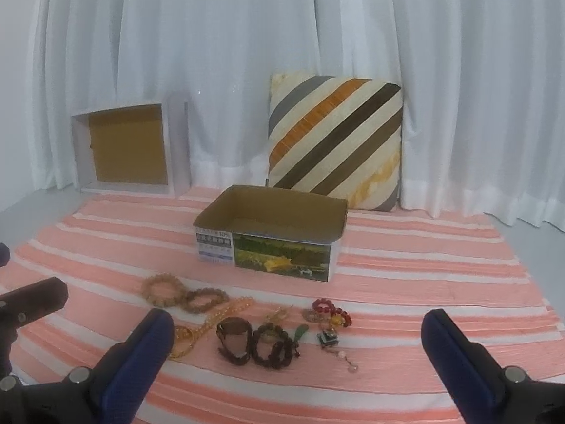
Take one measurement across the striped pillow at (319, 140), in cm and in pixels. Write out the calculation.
Real span ≈ 37.9 cm
Edges: (269, 137), (400, 145)
Span in the image = √((400 − 269)² + (145 − 137)²) = 131 px
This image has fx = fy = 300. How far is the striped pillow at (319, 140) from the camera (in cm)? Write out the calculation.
Distance = focal length × real span ÷ span in the image = 300 × 37.9 ÷ 131 = 86.8 cm
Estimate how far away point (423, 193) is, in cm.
84.2
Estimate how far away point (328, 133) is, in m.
0.794
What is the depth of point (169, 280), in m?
0.519
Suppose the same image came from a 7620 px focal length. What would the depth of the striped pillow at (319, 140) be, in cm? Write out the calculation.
Distance = focal length × real span ÷ span in the image = 7620 × 37.9 ÷ 131 = 2204.6 cm
